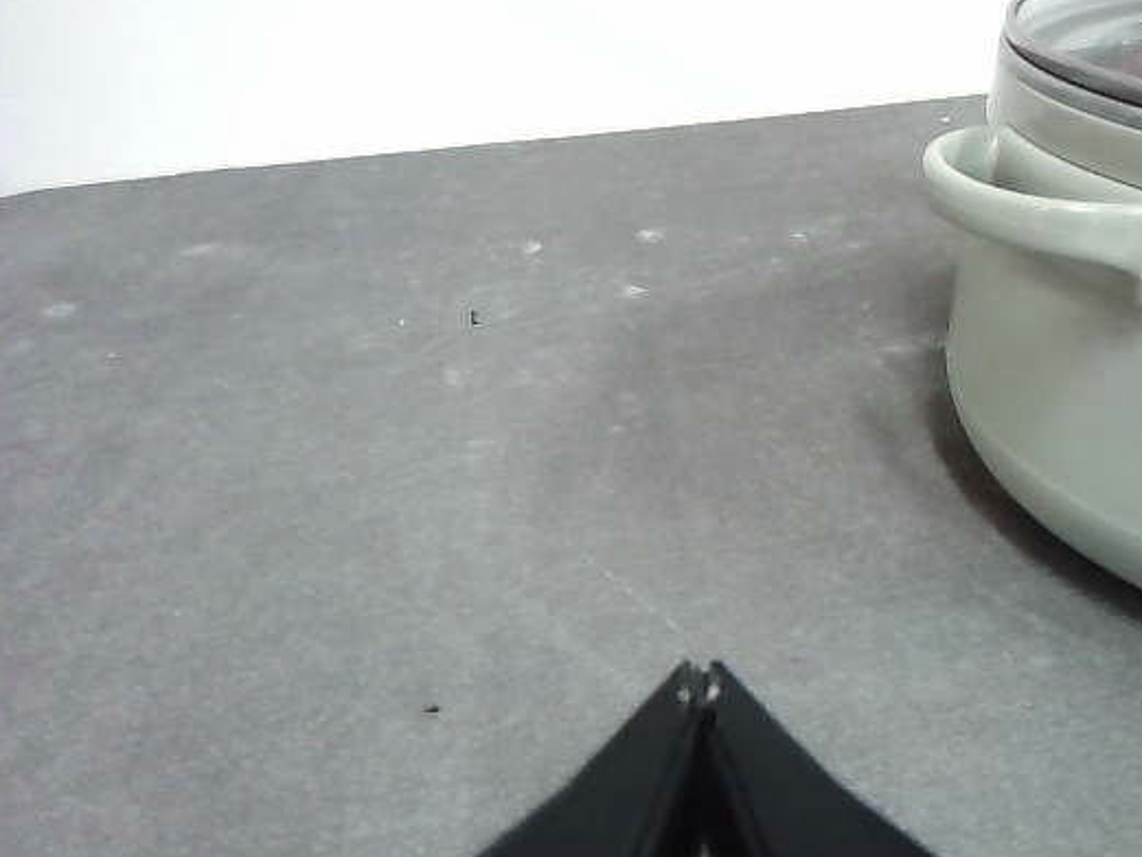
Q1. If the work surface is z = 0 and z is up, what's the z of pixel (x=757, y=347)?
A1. 0.0 inches

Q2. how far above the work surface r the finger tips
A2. 4.1 inches

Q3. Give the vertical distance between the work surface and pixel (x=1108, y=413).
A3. 2.6 inches

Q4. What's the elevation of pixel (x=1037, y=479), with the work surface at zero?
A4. 1.4 inches

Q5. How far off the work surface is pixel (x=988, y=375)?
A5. 2.1 inches

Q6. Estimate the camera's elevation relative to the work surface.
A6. 8.0 inches

